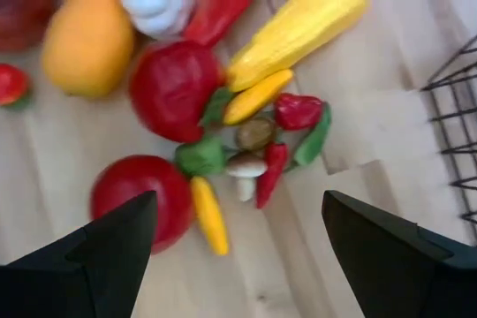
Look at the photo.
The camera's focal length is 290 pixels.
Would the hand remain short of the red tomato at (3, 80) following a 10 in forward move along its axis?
no

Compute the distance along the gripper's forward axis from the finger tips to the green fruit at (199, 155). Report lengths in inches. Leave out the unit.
3.7

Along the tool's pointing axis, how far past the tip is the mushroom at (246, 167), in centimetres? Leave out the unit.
9.1

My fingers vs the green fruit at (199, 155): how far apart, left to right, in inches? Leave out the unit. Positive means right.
-1.0

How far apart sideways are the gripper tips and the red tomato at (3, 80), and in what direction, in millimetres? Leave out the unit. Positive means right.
-174

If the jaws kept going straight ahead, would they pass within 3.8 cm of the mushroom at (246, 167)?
yes

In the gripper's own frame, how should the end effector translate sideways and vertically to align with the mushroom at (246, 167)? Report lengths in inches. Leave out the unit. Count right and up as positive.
[0.3, -0.9]

